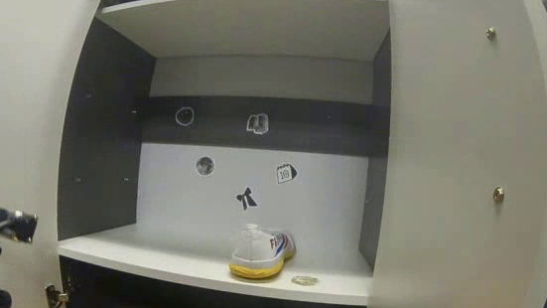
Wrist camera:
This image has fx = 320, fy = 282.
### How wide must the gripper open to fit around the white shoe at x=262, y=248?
3 in

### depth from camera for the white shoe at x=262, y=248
16 in

